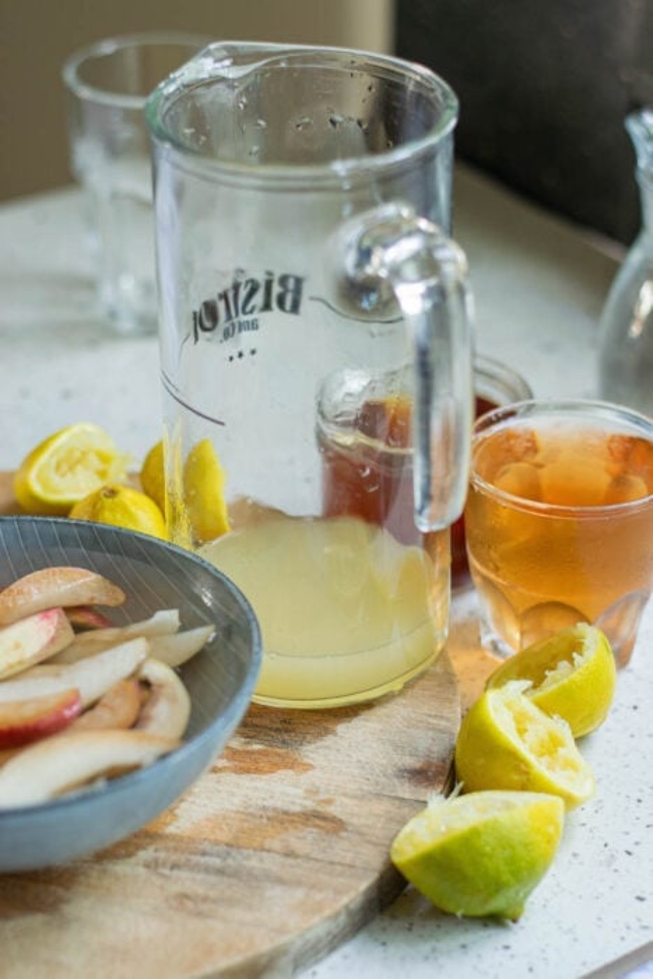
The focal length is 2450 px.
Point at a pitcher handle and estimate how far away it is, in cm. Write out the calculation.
Pixel: (431, 341)
Edge pixels: (397, 204), (456, 518)
Apparent size = √((456 - 397)² + (518 - 204)²) = 319 px
True size ≈ 10.2 cm
Distance from the camera = focal length · true size / apparent size = 2450 · 10.2 / 319 = 78.3 cm
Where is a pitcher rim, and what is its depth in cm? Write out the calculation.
Pixel: (298, 169)
Edge pixels: (147, 119), (457, 113)
Apparent size = √((457 - 147)² + (119 - 113)²) = 310 px
True size ≈ 10.3 cm
Distance from the camera = focal length · true size / apparent size = 2450 · 10.3 / 310 = 81.4 cm
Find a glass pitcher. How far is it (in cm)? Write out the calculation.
Pixel: (313, 355)
Edge pixels: (285, 48), (347, 702)
Apparent size = √((347 - 285)² + (702 - 48)²) = 657 px
True size ≈ 23.0 cm
Distance from the camera = focal length · true size / apparent size = 2450 · 23.0 / 657 = 85.8 cm
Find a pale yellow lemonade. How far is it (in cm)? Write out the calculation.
Pixel: (337, 604)
Edge pixels: (200, 551), (443, 641)
Apparent size = √((443 - 200)² + (641 - 551)²) = 259 px
True size ≈ 9.2 cm
Distance from the camera = focal length · true size / apparent size = 2450 · 9.2 / 259 = 87.0 cm
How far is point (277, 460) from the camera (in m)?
0.867
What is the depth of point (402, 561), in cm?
87.4
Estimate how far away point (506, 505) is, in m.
0.893
